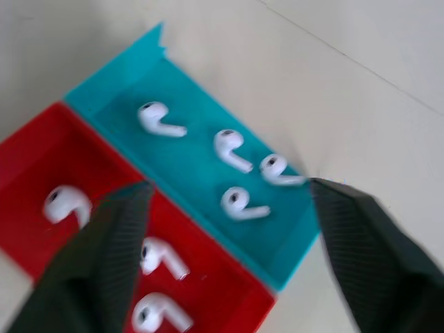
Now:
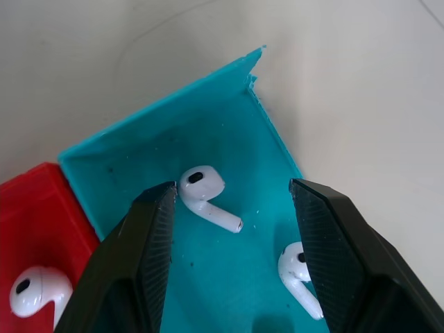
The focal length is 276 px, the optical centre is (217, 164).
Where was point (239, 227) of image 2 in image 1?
[185, 131]
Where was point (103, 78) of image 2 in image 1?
[64, 73]
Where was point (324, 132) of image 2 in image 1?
[219, 71]
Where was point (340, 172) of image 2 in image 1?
[237, 91]
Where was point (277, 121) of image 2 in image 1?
[188, 72]
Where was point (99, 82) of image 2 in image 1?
[63, 76]
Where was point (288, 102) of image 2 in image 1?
[191, 60]
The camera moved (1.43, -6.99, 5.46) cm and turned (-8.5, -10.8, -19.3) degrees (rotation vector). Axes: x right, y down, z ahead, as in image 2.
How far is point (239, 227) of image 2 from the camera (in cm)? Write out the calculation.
Same point in image 1: (185, 131)
Lens distortion: small
Corrected for the turn = (185, 131) rotated by (8.5, 10.8, 19.3) degrees = (256, 89)
Parallax in y = 89 - 227 = -138 px
Pixels from centre = 89 - 164 = -75 px
Depth = (focal length * move down - pixels from centre * move ahead) / parallax = (276 * (-6.99) - (-75) * 5.46) / (-138) = (-1929.24 - (-409.5)) / (-138) = -1519.74 / (-138) = 11.0 cm
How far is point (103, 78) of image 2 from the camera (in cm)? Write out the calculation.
Same point in image 1: (64, 73)
Lens distortion: small
Corrected for the turn = (64, 73) rotated by (8.5, 10.8, 19.3) degrees = (161, -4)
Parallax in y = -4 - 78 = -82 px
Pixels from centre = -4 - 164 = -168 px
Depth = (focal length * move down - pixels from centre * move ahead) / parallax = (276 * (-6.99) - (-168) * 5.46) / (-82) = (-1929.24 - (-917.28)) / (-82) = -1011.96 / (-82) = 12.3 cm
